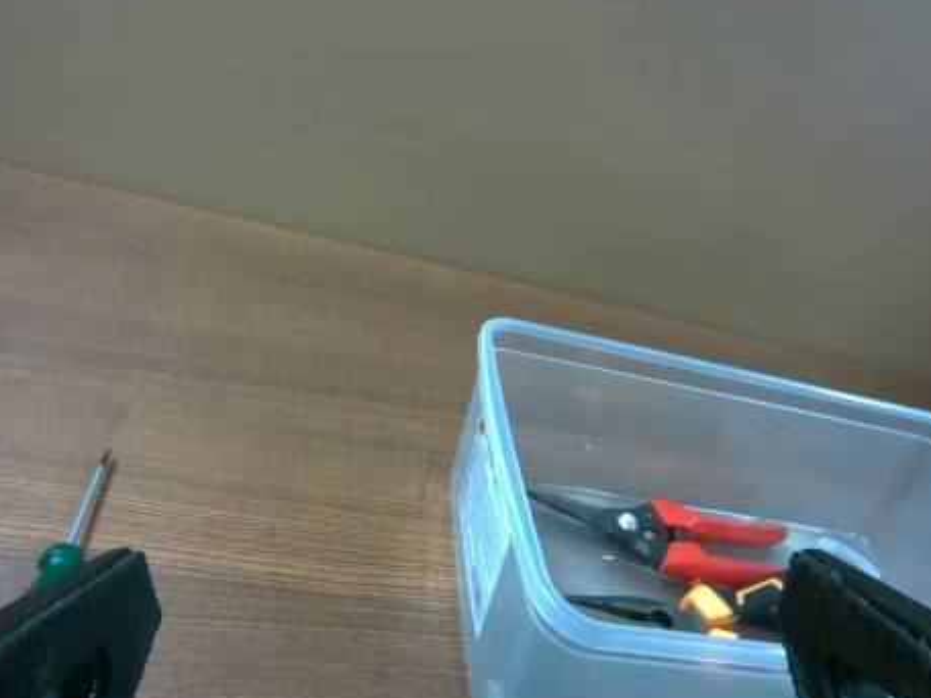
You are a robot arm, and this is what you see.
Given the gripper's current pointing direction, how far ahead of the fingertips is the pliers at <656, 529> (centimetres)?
21.4

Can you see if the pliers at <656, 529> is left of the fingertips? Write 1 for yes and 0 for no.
0

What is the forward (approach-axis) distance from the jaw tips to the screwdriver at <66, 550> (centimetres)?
12.5

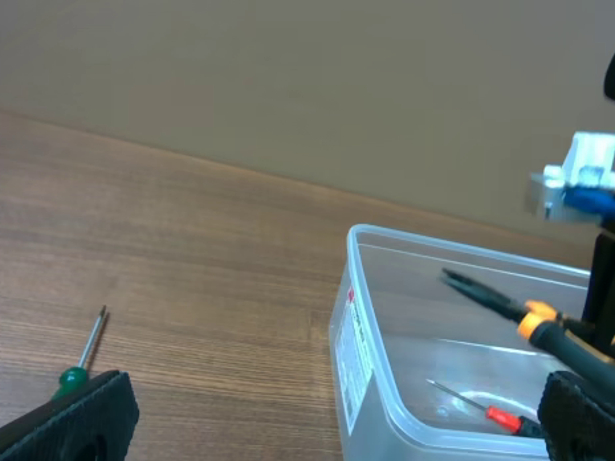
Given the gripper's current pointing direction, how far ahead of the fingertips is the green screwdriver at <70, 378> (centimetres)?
12.0

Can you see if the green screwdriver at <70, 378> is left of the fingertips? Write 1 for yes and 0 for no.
1

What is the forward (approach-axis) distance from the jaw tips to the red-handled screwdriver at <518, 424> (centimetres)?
16.5

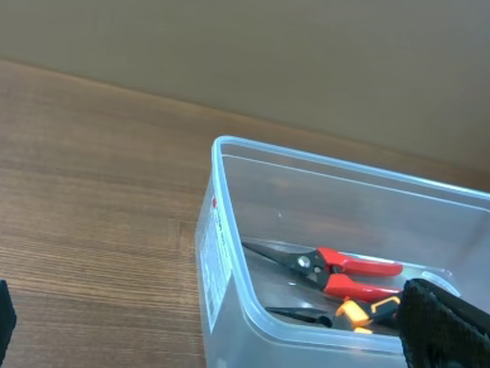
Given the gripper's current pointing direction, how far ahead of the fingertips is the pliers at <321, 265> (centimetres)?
21.6

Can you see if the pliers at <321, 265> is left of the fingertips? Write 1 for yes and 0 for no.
0

